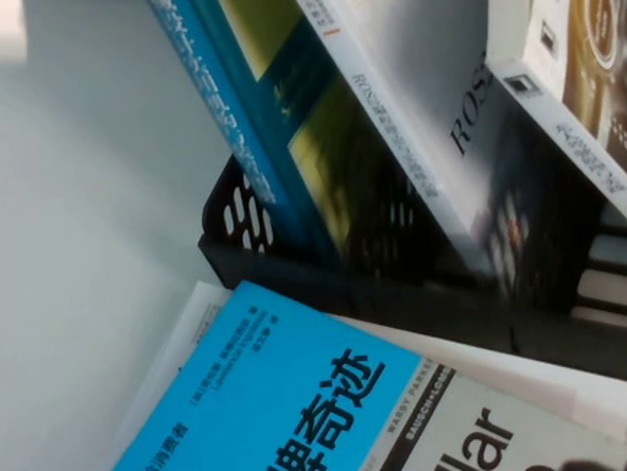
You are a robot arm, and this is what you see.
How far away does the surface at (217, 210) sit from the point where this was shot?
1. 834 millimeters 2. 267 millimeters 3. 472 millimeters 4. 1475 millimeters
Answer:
3
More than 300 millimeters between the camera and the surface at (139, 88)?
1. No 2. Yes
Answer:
2
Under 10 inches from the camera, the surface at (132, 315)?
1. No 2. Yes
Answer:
1
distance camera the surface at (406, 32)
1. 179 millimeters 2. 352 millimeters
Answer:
2
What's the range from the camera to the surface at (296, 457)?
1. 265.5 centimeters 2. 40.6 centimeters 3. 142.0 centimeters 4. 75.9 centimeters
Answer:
2
